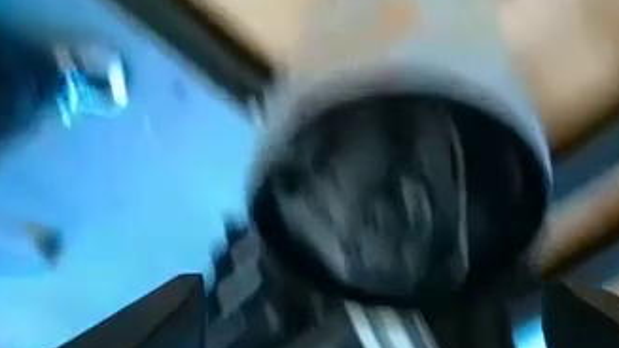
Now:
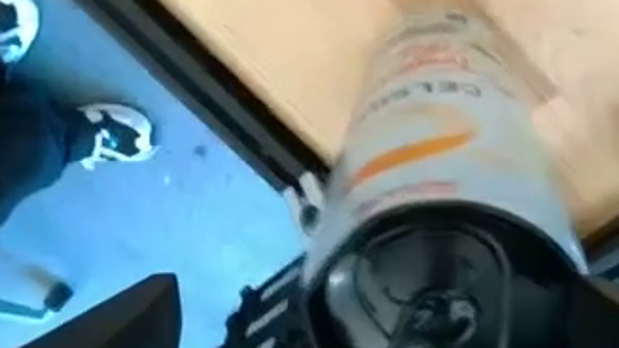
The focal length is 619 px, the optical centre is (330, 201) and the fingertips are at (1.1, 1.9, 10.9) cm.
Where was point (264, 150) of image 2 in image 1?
[230, 79]
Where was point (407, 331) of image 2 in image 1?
[364, 232]
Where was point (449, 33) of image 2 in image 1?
out of view
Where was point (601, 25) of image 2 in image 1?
out of view
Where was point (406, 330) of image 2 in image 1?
[362, 231]
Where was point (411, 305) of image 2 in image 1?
[366, 208]
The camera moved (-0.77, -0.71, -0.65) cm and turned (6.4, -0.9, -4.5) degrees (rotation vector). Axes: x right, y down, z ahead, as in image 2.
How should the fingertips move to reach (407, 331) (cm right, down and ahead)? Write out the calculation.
Same point in image 1: (364, 232)
Lens distortion: small
Without the rotation = (364, 232) rotated by (-6.4, 0.9, 4.5) degrees = (369, 305)
Parallax in x = 369 − 407 = -38 px
Pixels from centre = 369 − 330 = 39 px
Depth = (focal length × move right − pixels from centre × move ahead) ÷ parallax = (619 × (-0.77) − 39 × (-0.65)) ÷ (-38) = (-476.63 − (-25.35)) ÷ (-38) = -451.28 ÷ (-38) = 11.9 cm
Right of the camera = (x − centre x) × depth ÷ focal length = (407 − 330) × 11.9 ÷ 619 = 1.5 cm
Down from the camera = (y − centre y) × depth ÷ focal length = (331 − 201) × 11.9 ÷ 619 = 2.5 cm
Offset = (right, down, depth) − fingertips = (1.5, 2.5, 11.9) − (1.1, 1.9, 10.9) = (0.4, 0.6, 1.0) cm
Between the fingers? maybe
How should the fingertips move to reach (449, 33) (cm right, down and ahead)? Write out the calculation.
Same point in image 1: out of view, so can't triangulate
Estimated depth ≈ 19.7 cm
Right of the camera = (x − centre x) × depth ÷ focal length = (449 − 330) × 19.7 ÷ 619 = 3.8 cm
Down from the camera = (y − centre y) × depth ÷ focal length = (33 − 201) × 19.7 ÷ 619 = -5.3 cm
Offset = (right, down, depth) − fingertips = (3.8, -5.3, 19.7) − (1.1, 1.9, 10.9) = (2.7, -7.2, 8.8) cm
Between the fingers? no
